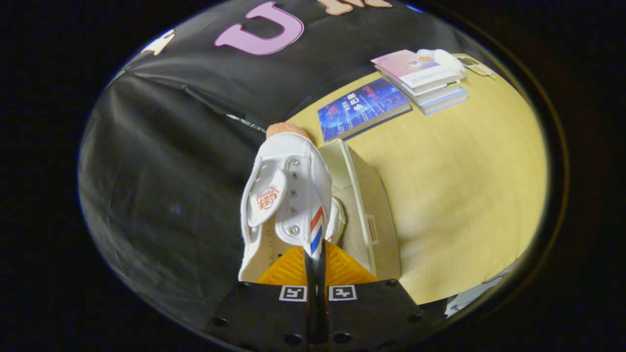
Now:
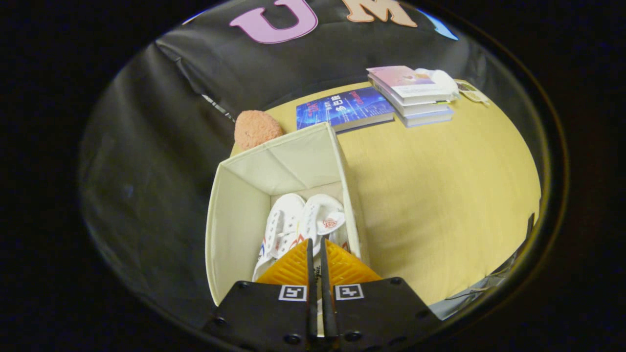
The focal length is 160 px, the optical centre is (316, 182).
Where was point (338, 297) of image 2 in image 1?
on the gripper
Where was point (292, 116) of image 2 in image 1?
[316, 121]
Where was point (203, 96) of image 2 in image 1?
[228, 115]
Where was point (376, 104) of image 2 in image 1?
[390, 96]
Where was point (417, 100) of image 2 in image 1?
[428, 87]
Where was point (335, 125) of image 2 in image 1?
[356, 125]
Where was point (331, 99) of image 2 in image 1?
[348, 98]
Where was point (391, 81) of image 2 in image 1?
[397, 70]
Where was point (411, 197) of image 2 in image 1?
[437, 188]
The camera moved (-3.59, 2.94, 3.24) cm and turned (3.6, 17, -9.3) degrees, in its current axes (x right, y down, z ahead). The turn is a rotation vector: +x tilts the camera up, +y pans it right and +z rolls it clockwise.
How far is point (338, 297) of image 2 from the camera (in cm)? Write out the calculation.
In image 1: it moves with the camera, so can't triangulate
Estimated depth ≈ 6.0 cm
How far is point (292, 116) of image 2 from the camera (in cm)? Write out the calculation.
In image 1: (316, 121)
Lens distortion: too large to triangulate
Estimated depth ≈ 50.3 cm
